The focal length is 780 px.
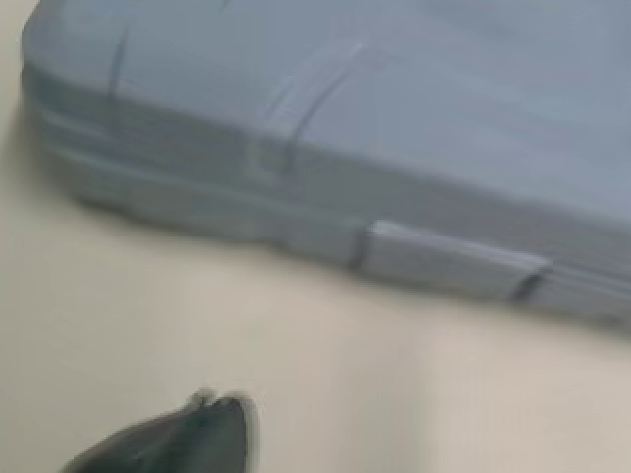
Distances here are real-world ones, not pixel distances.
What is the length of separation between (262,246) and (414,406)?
0.05 meters

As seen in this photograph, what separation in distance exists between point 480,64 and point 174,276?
0.08 meters

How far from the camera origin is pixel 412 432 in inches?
6.24

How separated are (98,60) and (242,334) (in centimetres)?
5.9

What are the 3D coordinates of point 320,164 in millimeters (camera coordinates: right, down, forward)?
(1, -14, 158)

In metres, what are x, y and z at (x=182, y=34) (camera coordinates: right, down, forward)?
(-0.025, -0.039, 0.165)

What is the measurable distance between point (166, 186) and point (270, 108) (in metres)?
0.03

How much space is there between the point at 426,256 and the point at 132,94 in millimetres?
66

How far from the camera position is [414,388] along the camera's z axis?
0.539 feet

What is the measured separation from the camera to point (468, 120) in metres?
0.16

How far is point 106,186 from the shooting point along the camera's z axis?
0.573ft

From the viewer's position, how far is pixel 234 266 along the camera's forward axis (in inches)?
6.97

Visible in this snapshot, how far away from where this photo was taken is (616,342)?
17.8 cm

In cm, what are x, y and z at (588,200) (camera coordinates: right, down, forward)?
(5.6, -0.8, 15.7)

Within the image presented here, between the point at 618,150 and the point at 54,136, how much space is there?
117 mm

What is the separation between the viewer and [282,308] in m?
0.17

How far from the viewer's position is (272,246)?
0.18 m

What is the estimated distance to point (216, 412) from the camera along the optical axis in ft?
0.29
